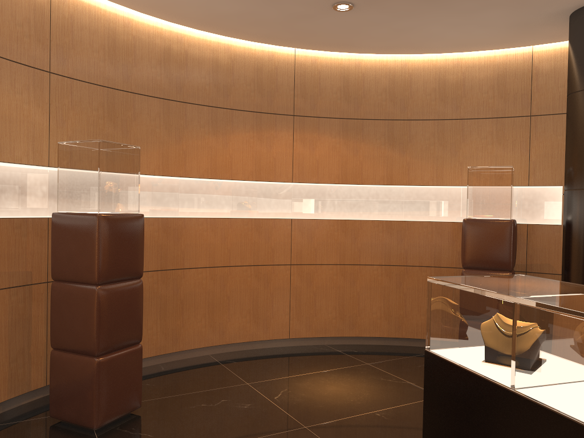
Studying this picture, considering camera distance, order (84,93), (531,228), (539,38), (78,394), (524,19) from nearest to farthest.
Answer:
(78,394)
(84,93)
(524,19)
(539,38)
(531,228)

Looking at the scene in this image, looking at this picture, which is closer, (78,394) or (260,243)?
(78,394)

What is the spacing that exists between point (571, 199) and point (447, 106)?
1846 mm

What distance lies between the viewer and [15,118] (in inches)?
147

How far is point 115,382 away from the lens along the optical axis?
140 inches

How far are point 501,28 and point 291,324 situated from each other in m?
3.70

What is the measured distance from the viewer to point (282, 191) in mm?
5616

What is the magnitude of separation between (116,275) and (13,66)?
1.73 metres

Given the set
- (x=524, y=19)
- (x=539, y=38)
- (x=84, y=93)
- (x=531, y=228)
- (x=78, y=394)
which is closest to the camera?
(x=78, y=394)

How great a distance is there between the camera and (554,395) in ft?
5.97

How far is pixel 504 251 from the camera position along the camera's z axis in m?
4.72

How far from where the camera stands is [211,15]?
4626mm

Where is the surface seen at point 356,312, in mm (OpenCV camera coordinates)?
(744, 1078, 5811)

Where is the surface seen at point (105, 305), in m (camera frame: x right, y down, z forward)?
(-1.28, 0.59, 3.45)

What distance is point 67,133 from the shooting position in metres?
4.15

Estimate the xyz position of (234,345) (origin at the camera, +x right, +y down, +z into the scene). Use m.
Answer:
(-0.63, 1.37, 5.49)

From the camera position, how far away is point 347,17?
4.61 m

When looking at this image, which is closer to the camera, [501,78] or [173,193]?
[173,193]

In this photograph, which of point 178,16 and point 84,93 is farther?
point 178,16

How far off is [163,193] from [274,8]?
200 centimetres

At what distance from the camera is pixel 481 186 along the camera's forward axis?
4842mm

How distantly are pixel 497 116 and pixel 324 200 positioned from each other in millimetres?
2094

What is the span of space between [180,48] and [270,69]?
101cm
